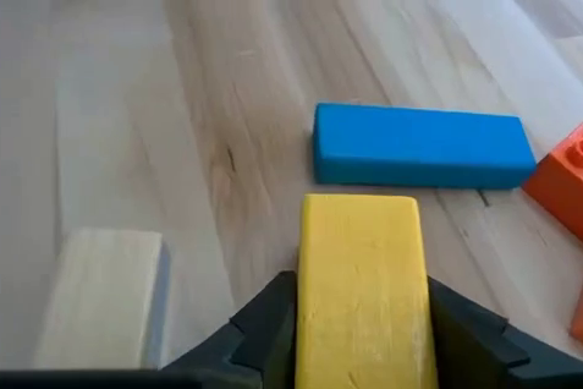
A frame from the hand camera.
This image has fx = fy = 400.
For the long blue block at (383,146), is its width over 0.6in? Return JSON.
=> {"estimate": true}
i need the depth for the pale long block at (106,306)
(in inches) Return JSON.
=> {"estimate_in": 3.7}
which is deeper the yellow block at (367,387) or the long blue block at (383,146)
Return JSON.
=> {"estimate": "long blue block"}
